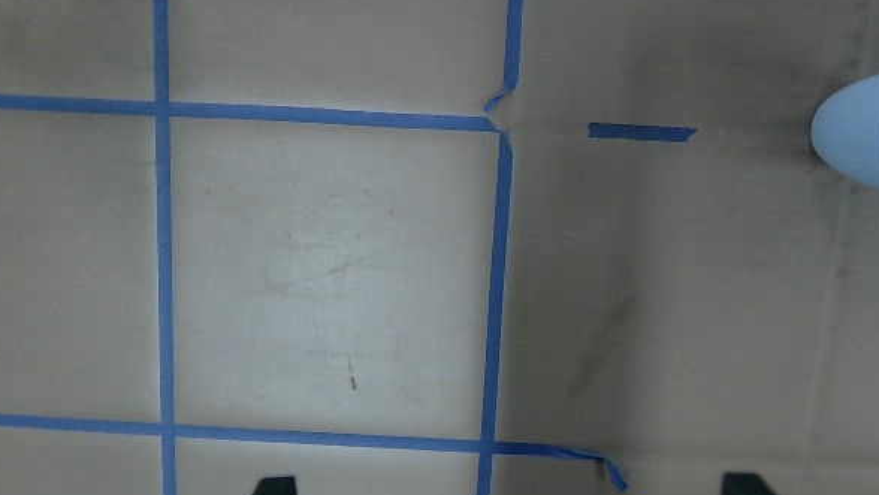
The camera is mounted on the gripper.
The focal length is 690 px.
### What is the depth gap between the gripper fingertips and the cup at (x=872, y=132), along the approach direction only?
9 inches.

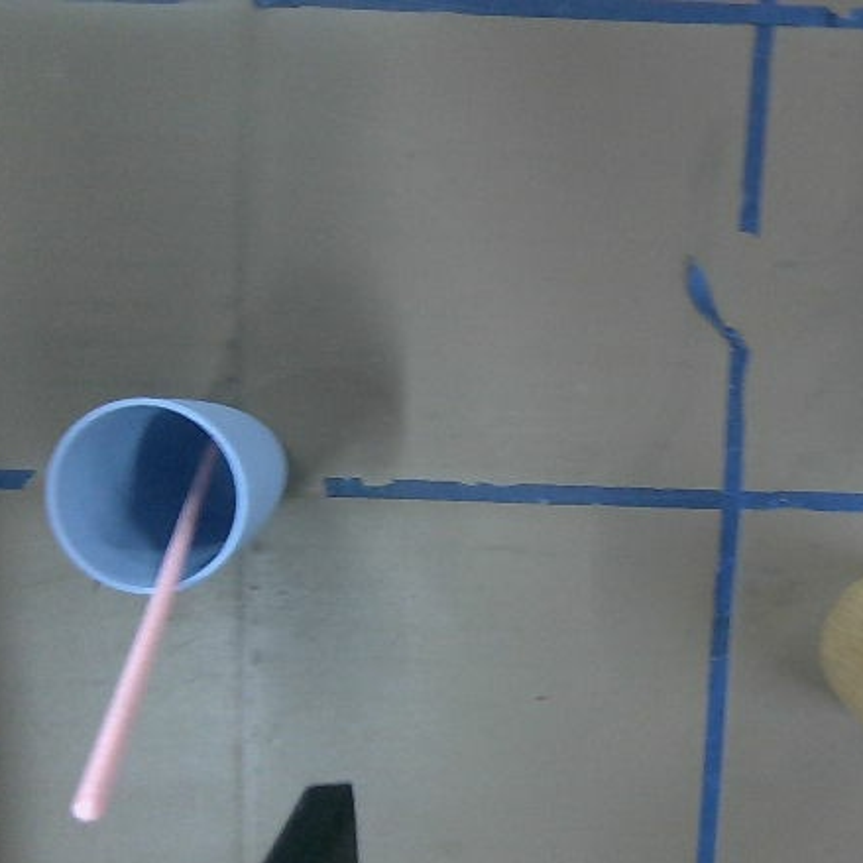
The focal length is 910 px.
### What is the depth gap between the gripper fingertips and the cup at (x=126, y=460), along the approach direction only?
11 inches.

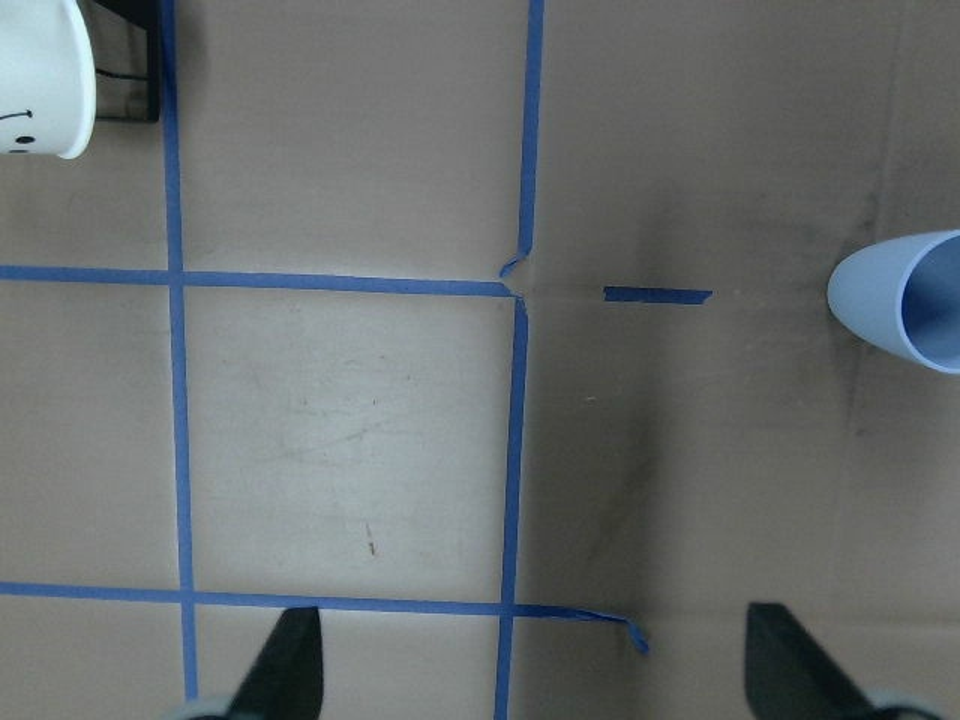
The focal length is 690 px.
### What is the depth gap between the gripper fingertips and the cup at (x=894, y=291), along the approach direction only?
9 inches.

